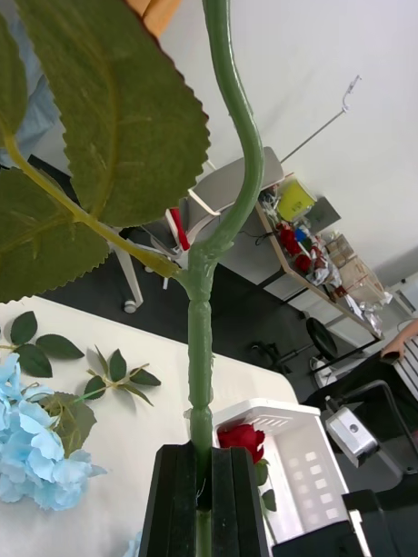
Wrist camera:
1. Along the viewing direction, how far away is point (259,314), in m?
It's about 3.084 meters away.
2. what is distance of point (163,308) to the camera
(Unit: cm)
I'd estimate 207.6 centimeters.
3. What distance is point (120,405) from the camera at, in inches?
Roughly 20.6 inches.
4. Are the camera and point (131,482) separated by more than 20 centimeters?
Yep.
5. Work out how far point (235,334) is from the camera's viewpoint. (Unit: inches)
Close to 100.7 inches.
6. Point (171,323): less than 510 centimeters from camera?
Yep.
